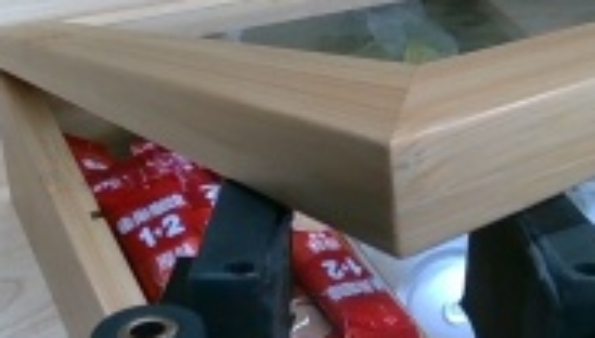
depth reading for the spot at pixel (343, 271):
20.6 cm
depth reading for the spot at pixel (528, 222):
8.3 cm
depth reading for the spot at pixel (544, 76):
8.6 cm
depth reading for the spot at pixel (525, 225):
8.3 cm
